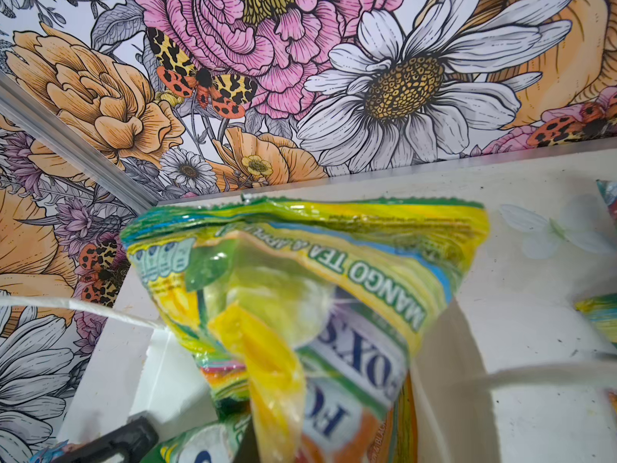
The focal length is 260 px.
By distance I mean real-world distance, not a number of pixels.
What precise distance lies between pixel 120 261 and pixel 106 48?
1.425 feet

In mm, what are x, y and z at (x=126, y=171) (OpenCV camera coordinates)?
(-437, -133, 604)

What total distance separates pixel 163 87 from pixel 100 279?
0.43 metres

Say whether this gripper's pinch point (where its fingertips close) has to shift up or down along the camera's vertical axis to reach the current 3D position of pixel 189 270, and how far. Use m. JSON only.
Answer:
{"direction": "up", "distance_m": 0.043}

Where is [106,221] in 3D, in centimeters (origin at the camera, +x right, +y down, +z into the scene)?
(-47.9, -2.1, 59.0)

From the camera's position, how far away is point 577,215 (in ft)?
1.16

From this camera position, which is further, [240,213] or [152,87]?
[152,87]

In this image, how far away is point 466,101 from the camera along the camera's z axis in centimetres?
38.4

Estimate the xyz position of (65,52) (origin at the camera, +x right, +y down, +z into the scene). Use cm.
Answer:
(-36.6, -25.1, 38.4)

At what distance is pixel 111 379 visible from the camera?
441mm

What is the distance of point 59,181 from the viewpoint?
0.51 metres

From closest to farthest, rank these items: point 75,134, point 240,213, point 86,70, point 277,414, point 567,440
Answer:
point 277,414, point 240,213, point 567,440, point 86,70, point 75,134

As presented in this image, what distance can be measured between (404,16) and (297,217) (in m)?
0.33

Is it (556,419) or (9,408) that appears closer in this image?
(556,419)

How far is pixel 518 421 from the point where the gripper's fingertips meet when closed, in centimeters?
31.5

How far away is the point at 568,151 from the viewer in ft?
1.36

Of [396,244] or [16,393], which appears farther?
[16,393]

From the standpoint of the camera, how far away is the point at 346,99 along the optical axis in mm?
399

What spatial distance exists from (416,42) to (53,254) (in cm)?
70.4

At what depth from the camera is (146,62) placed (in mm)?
384

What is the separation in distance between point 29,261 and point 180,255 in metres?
0.60

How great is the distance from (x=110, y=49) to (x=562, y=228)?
0.66 meters

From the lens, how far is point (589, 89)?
1.177ft

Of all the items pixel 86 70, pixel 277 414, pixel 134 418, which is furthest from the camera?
pixel 86 70

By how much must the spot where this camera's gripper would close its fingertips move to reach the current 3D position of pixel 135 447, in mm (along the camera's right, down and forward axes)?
(-81, 47, 29)

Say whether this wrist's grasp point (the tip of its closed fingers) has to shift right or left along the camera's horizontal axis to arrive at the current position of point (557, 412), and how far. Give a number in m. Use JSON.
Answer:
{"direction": "right", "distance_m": 0.258}

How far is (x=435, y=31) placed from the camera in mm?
321
